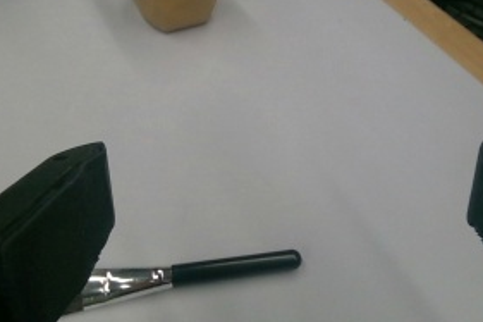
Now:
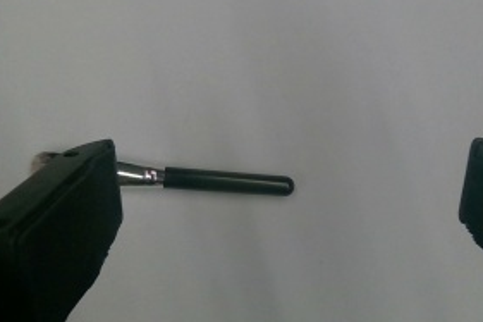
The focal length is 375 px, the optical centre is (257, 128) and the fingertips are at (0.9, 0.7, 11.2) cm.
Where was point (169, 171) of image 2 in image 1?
[176, 267]
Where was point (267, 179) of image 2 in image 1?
[274, 255]
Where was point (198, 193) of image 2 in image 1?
[207, 286]
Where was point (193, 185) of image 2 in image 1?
[202, 277]
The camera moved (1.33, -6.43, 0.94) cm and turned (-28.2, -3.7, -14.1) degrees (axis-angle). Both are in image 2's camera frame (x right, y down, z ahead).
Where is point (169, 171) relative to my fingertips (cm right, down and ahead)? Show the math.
Same point in image 1: (176, 267)
Lens distortion: small
With the camera's turn undone = (176, 267) rotated by (28.2, 3.7, 14.1) degrees = (197, 58)
Shift in y = 58 - 171 = -113 px
Pixels from centre = 58 - 128 = -70 px
Depth = (focal length * move down - pixels from centre * move ahead) / shift = (375 * (-6.43) - (-70) * 0.94) / (-113) = (-2411.25 - (-65.8)) / (-113) = -2345.45 / (-113) = 20.8 cm
Right of the camera = (x - centre x) * depth / focal length = (169 - 257) * 20.8 / 375 = -4.9 cm
Down from the camera = (y - centre y) * depth / focal length = (171 - 128) * 20.8 / 375 = 2.4 cm
Offset = (right, down, depth) - fingertips = (-4.9, 2.4, 20.8) - (0.9, 0.7, 11.2) = (-5.8, 1.7, 9.6) cm
Is that point where the fingertips would close? no
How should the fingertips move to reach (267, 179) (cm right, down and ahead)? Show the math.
Same point in image 1: (274, 255)
Lens distortion: small
With the camera's turn undone = (274, 255) rotated by (28.2, 3.7, 14.1) degrees = (290, 70)
Shift in y = 70 - 179 = -109 px
Pixels from centre = 70 - 128 = -58 px
Depth = (focal length * move down - pixels from centre * move ahead) / shift = (375 * (-6.43) - (-58) * 0.94) / (-109) = (-2411.25 - (-54.52)) / (-109) = -2356.73 / (-109) = 21.6 cm
Right of the camera = (x - centre x) * depth / focal length = (267 - 257) * 21.6 / 375 = 0.6 cm
Down from the camera = (y - centre y) * depth / focal length = (179 - 128) * 21.6 / 375 = 2.9 cm
Offset = (right, down, depth) - fingertips = (0.6, 2.9, 21.6) - (0.9, 0.7, 11.2) = (-0.3, 2.2, 10.4) cm
Is that point where the fingertips would close? no
